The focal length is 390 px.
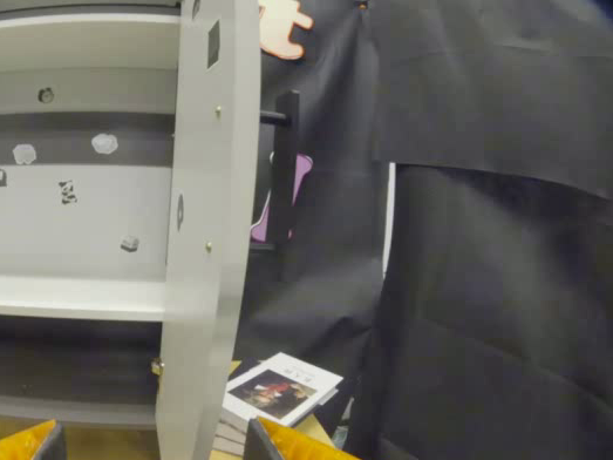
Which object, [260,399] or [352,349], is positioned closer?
[260,399]

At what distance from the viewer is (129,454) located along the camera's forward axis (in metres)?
0.510

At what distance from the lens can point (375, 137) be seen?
1.114m

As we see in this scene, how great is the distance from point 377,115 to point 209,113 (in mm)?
941

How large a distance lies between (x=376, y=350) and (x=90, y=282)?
0.881 meters

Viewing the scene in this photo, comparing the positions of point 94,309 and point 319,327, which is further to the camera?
point 319,327

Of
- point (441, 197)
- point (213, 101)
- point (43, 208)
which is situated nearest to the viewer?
point (213, 101)

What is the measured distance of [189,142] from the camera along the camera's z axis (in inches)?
13.35

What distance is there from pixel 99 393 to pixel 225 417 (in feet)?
0.770

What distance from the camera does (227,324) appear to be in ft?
0.722

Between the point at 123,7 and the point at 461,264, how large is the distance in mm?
954

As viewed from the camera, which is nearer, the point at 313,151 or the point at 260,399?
the point at 260,399

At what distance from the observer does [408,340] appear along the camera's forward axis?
3.148 ft

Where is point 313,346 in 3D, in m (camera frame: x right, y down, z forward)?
(0.040, 0.412, 1.163)

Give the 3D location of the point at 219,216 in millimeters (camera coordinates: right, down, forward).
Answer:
(-52, -9, 224)

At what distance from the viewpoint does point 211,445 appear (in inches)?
9.63

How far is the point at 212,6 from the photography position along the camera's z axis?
244 millimetres

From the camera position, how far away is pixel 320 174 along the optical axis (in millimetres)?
1111

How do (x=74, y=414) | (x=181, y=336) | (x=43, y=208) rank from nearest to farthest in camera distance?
(x=181, y=336) → (x=74, y=414) → (x=43, y=208)

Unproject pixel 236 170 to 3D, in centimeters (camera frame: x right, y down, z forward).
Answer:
(-3.7, -3.7, 20.5)

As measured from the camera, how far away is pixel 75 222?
0.623 metres

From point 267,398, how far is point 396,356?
1.594 ft

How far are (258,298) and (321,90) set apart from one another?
2.406 feet
